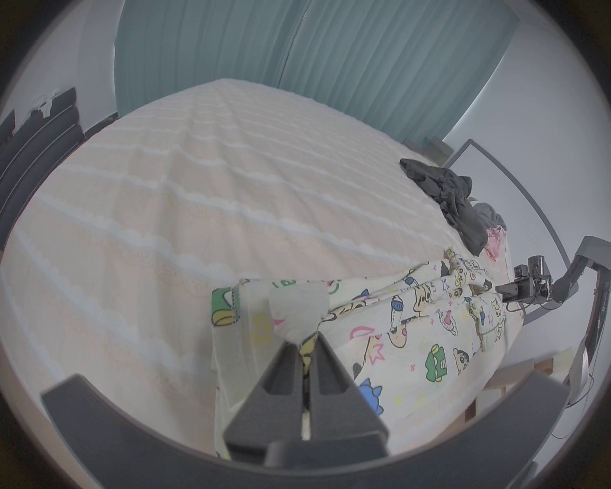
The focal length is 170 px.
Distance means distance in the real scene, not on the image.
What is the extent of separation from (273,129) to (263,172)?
0.21 metres

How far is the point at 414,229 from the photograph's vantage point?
1.028 feet

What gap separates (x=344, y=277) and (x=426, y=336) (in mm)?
129

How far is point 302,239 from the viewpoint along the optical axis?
0.19 m

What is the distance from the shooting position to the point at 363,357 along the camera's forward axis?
0.377 feet

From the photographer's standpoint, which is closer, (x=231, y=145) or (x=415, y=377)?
(x=415, y=377)

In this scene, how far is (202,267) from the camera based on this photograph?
0.13 m

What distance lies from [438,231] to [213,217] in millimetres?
503

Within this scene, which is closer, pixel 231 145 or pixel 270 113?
pixel 231 145

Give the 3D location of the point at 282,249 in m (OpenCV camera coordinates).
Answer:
(-0.023, 0.005, 0.173)

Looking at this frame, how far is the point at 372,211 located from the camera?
0.931 ft

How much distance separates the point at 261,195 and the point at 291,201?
0.04m

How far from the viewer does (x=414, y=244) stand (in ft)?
0.92

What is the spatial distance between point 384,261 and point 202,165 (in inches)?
11.65

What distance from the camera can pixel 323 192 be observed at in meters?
0.26

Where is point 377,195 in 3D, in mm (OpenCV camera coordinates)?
(155, -105, 329)

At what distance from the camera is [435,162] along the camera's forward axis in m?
1.28

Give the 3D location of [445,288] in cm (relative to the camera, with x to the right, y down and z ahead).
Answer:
(21.6, 6.8, 20.1)

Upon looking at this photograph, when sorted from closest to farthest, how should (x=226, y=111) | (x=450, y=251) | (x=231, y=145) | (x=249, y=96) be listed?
(x=231, y=145) → (x=450, y=251) → (x=226, y=111) → (x=249, y=96)

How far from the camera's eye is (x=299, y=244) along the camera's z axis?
0.605 ft

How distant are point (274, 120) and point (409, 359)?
22.50 inches

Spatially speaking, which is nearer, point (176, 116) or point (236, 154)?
point (236, 154)

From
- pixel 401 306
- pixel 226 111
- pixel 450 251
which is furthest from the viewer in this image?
pixel 226 111
